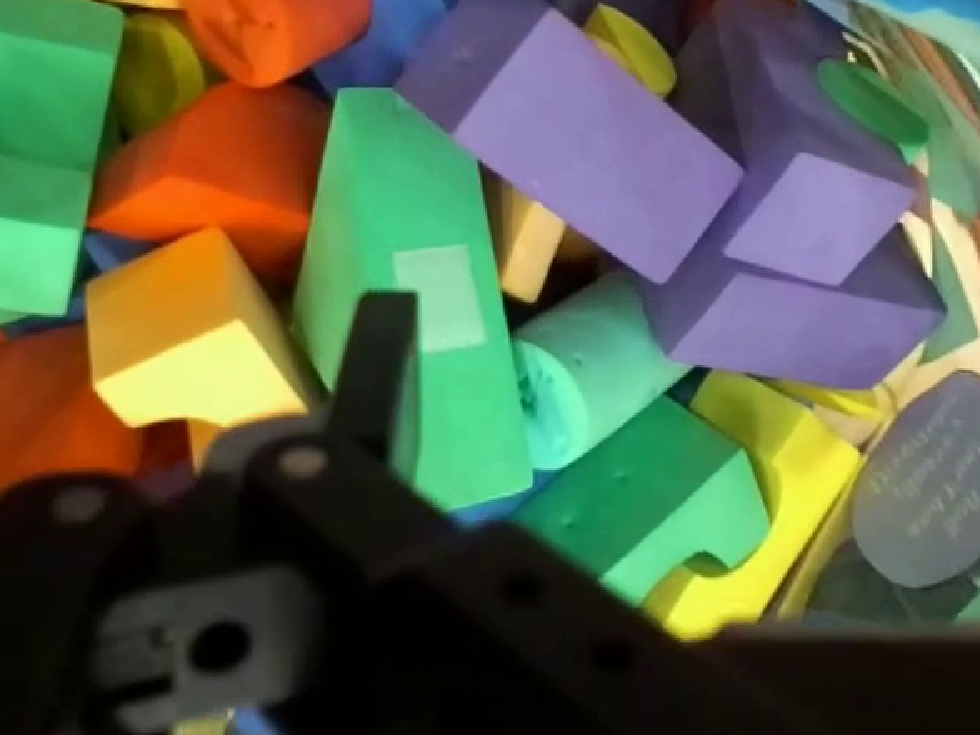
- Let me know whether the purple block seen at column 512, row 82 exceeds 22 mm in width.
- Yes
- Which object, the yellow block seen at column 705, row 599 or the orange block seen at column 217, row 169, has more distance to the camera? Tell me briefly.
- The yellow block is deeper.
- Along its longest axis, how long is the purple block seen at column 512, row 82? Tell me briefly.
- Roughly 82 mm.
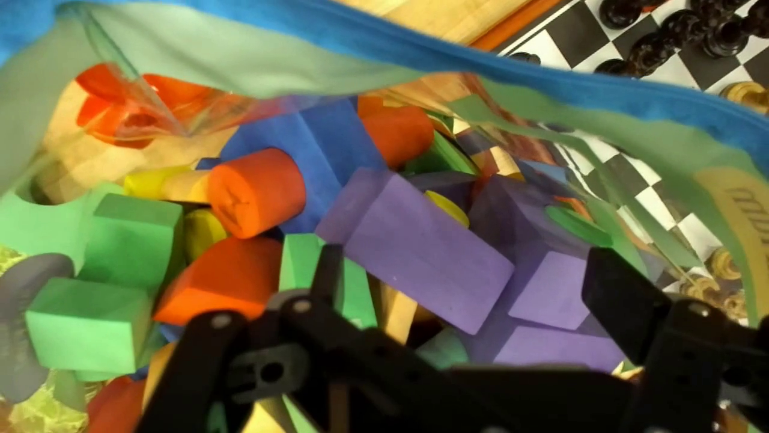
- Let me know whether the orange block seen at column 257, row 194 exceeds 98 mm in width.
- No
